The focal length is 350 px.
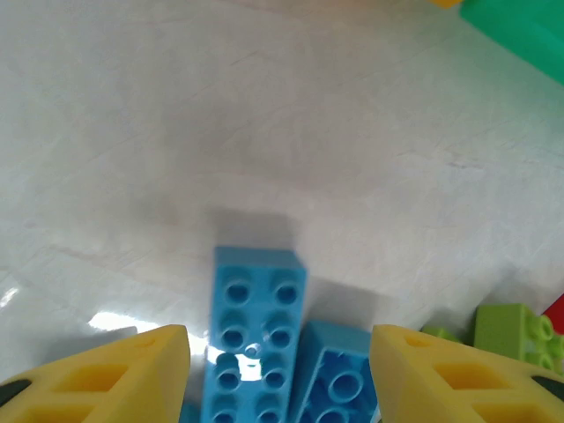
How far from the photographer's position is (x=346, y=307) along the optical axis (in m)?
0.146

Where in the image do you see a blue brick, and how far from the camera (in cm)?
(256, 322), 11.8 cm

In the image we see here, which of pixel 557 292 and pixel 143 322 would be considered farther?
pixel 557 292

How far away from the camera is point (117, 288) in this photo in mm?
126

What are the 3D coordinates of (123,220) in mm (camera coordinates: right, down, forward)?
(-54, 3, 122)

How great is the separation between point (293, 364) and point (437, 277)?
7.5 cm

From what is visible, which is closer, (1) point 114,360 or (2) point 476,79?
(1) point 114,360

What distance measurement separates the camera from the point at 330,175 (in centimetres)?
13.3

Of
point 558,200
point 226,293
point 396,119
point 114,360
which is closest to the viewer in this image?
point 114,360

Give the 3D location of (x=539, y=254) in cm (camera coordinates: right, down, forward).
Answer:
(12.3, 1.9, 16.0)

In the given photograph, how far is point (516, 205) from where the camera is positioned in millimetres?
152

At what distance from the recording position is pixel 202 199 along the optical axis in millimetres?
125

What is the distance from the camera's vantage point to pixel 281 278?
0.379 feet

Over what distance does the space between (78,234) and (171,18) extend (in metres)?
0.079

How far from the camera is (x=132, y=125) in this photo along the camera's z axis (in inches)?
4.57

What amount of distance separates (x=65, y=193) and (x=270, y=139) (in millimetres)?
73

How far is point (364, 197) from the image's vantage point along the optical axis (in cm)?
13.7
